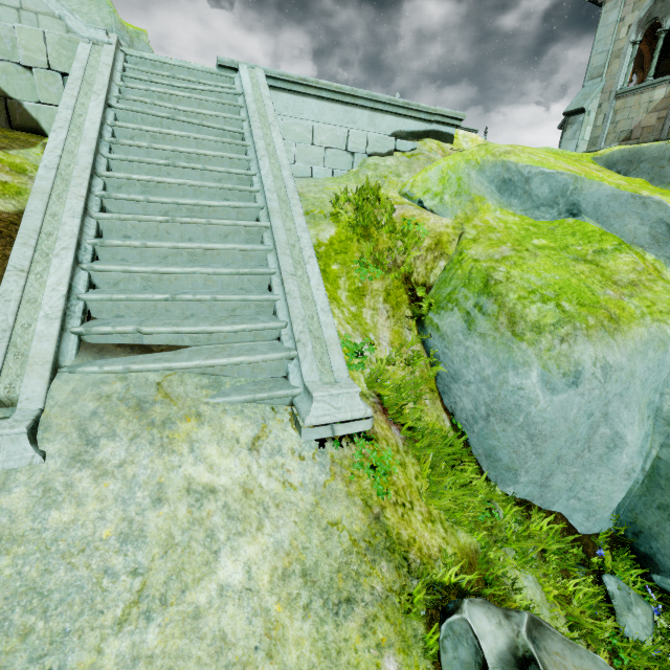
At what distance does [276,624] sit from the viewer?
2.22 m

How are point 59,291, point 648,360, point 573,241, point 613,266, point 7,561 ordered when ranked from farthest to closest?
point 573,241, point 613,266, point 648,360, point 59,291, point 7,561

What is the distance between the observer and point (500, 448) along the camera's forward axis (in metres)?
4.59

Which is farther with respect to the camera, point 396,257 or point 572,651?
point 396,257

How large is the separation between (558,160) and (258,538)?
8848 millimetres

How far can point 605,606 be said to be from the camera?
13.8 feet

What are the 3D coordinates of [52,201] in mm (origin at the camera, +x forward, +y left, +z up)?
(3662, 3084, 1459)

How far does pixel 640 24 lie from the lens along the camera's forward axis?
12156mm

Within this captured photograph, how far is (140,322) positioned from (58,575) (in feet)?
6.93

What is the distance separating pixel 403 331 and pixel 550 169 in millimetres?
4359

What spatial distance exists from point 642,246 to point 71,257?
8.05m

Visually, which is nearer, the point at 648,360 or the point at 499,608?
the point at 499,608

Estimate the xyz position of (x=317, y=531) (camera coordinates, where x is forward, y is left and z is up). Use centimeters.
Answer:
(273, 14, -160)

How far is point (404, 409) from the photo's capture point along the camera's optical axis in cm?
409

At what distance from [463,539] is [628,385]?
2.81 meters

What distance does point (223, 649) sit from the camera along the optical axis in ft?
6.65

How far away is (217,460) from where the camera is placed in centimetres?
277

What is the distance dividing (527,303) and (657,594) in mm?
4173

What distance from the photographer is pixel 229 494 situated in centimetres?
263

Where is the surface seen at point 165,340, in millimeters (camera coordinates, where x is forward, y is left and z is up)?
(3391, 1711, -58)

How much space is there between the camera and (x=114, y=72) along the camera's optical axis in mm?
5520

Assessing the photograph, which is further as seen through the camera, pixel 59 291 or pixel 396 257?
pixel 396 257

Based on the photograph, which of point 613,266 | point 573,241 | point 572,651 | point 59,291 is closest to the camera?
point 572,651
